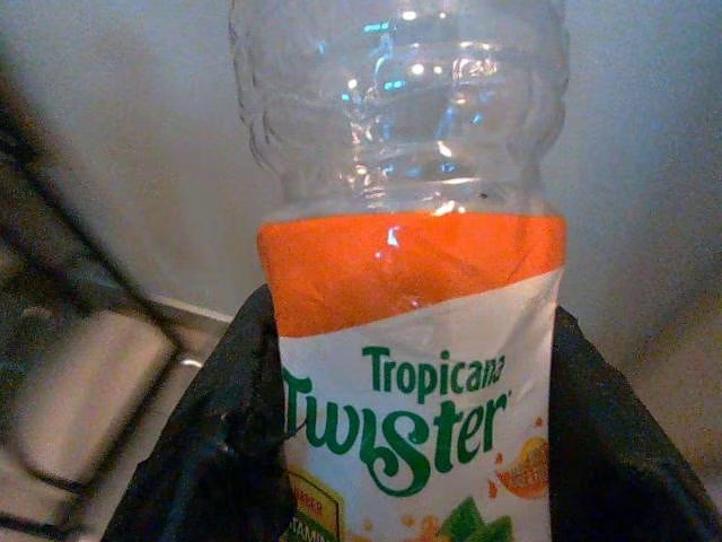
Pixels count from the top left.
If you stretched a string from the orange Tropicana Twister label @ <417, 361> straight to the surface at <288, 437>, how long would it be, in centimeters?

2.1 cm

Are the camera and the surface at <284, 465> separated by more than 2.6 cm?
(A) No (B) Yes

B

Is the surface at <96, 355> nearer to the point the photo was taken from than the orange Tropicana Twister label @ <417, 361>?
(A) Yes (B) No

B

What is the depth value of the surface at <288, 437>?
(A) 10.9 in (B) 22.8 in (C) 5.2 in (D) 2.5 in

D

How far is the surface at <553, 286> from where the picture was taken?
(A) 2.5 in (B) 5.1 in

A

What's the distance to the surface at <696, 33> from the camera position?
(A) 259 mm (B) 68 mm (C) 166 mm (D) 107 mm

A

